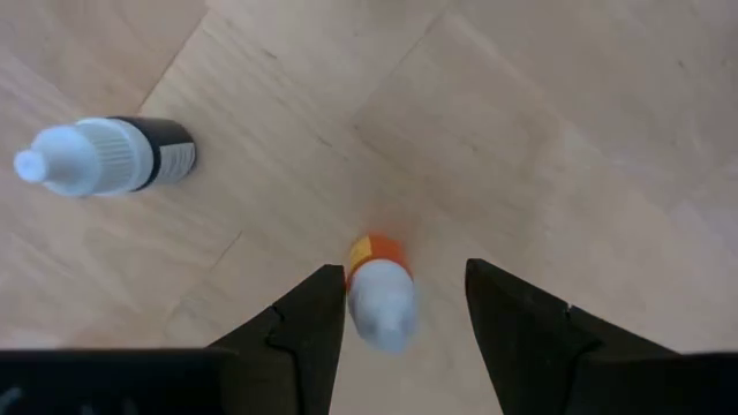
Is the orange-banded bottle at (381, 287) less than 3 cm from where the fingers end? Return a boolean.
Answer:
True
